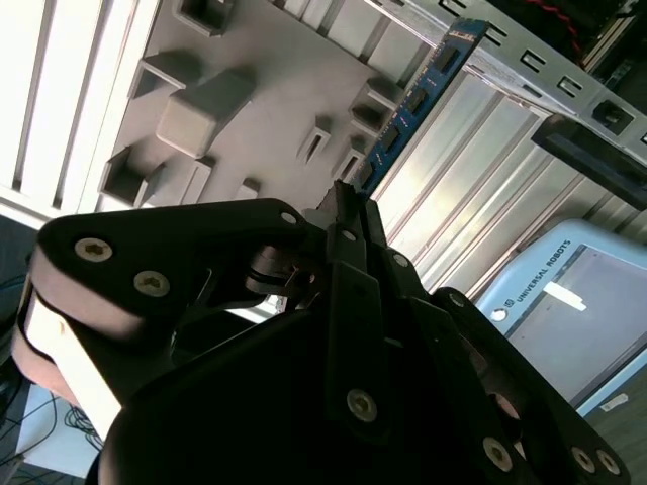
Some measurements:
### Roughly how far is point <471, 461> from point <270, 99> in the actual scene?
Roughly 12.9 inches.

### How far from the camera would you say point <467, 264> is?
Roughly 17.1 inches.

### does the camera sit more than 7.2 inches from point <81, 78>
Yes.

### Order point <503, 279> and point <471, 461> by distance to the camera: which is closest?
Point <471, 461>.

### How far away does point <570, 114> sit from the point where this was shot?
Roughly 7.6 inches.

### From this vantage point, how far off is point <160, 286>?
Roughly 3.0 inches.

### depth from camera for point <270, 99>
Roughly 13.6 inches.

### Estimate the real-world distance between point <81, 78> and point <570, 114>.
Roughly 14.6 inches.

